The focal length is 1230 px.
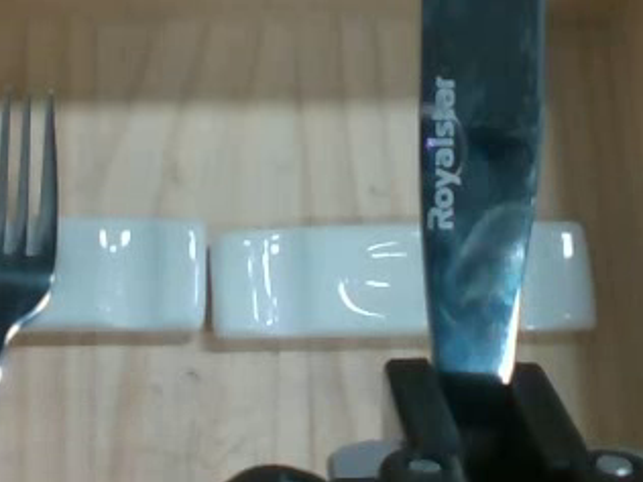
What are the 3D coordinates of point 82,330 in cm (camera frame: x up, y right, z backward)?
(-2.6, -7.0, -36.0)

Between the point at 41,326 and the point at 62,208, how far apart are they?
0.133 ft

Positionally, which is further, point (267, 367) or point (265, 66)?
point (265, 66)

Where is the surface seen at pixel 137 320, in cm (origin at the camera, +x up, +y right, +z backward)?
(-2.4, -5.4, -36.2)

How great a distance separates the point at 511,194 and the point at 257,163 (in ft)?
0.72

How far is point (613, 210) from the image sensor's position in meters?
0.40

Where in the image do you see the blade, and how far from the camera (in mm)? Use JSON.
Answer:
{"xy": [479, 90], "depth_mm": 175}

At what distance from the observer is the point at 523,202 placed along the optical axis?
0.18 m

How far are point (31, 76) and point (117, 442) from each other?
12.0 cm

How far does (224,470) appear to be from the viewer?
360mm

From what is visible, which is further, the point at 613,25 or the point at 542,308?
the point at 613,25

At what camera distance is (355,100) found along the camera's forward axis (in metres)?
0.40

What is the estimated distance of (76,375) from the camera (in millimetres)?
363

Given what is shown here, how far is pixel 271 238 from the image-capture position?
1.225 ft

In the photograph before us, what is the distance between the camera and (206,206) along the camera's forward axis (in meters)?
0.38

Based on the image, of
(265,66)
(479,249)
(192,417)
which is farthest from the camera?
(265,66)

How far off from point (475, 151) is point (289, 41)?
234 mm

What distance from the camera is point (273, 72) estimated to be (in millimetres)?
398
